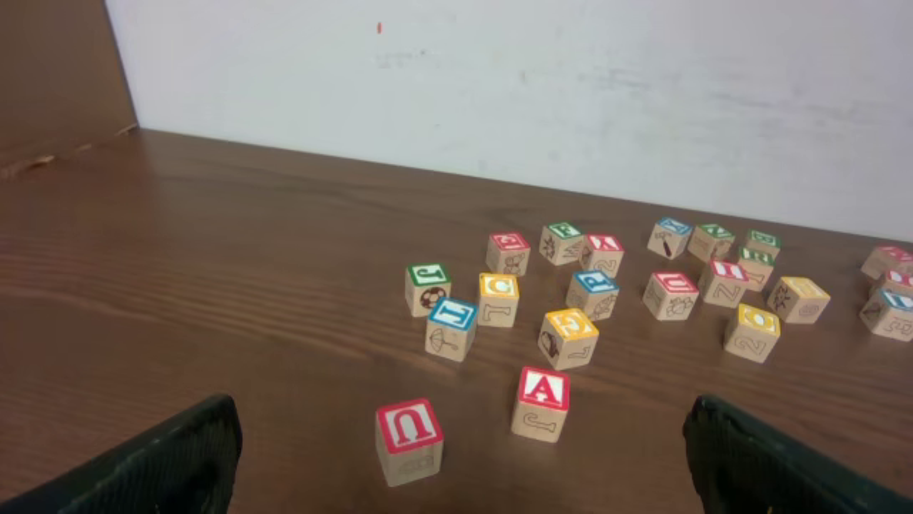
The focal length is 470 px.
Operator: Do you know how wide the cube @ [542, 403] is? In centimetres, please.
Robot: That'd be about 3.0 centimetres.
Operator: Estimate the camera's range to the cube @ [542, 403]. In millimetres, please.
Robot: I'd estimate 273 millimetres.
